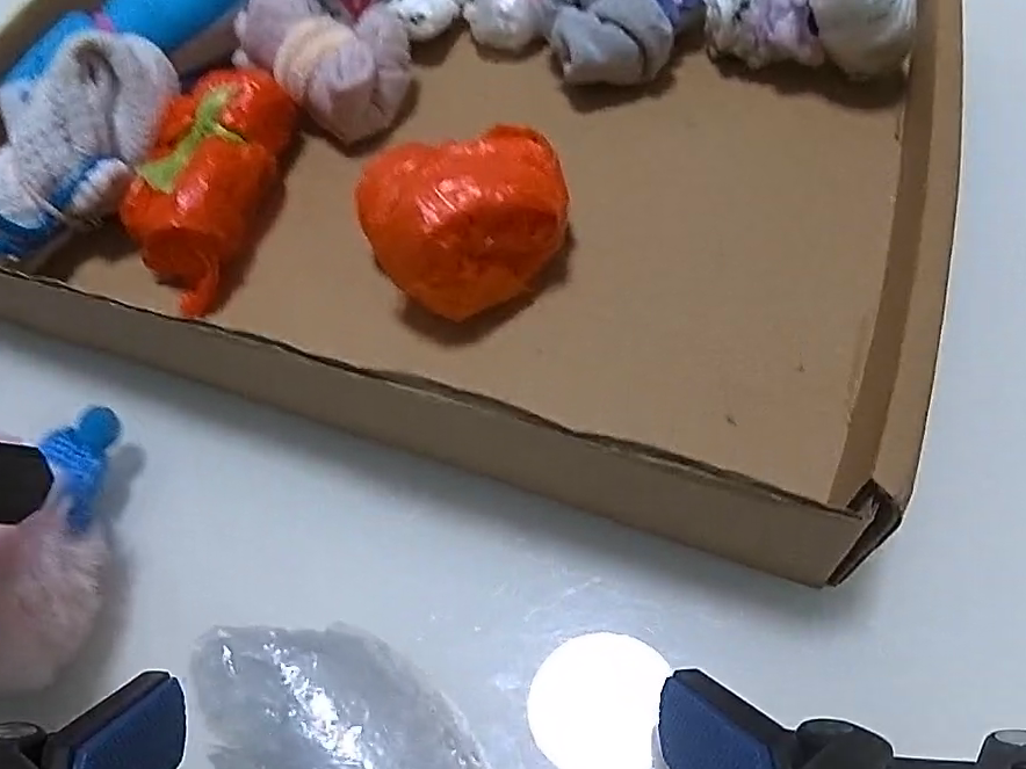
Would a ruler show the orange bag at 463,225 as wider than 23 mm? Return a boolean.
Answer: True
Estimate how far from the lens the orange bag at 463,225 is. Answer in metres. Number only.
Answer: 0.19
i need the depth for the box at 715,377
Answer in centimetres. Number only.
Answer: 20
